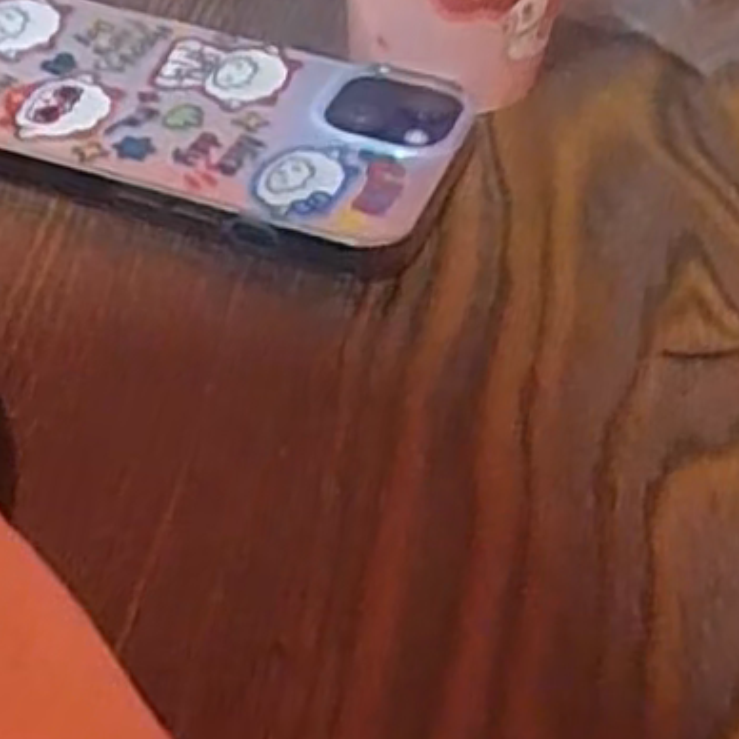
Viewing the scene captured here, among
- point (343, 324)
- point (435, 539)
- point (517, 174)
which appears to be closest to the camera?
point (435, 539)

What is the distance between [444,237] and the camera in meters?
0.294

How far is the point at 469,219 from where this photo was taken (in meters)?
0.299

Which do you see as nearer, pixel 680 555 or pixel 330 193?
pixel 680 555

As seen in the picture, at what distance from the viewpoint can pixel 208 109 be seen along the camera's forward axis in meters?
0.306

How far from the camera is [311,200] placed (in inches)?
11.05

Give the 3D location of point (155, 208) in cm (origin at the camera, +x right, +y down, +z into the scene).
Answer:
(-4.7, -3.6, 28.4)

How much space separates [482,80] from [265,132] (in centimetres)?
6.3

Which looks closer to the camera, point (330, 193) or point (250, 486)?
point (250, 486)

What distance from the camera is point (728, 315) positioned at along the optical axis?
280 mm

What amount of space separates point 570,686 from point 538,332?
0.285 feet

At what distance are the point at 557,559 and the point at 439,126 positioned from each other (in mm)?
122

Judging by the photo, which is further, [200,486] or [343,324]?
[343,324]

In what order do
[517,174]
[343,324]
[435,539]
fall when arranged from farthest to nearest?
1. [517,174]
2. [343,324]
3. [435,539]

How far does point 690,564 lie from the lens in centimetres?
22.9

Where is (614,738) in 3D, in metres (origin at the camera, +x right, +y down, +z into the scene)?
(0.037, 0.056, 0.202)

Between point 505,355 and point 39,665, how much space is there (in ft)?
0.527

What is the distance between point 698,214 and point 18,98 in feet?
0.535

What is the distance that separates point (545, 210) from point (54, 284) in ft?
0.374

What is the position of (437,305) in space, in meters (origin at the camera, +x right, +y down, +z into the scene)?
(0.014, -0.014, 0.277)

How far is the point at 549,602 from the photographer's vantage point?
0.723 feet

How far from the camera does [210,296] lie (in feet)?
0.901

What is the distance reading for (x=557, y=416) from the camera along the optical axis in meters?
0.255
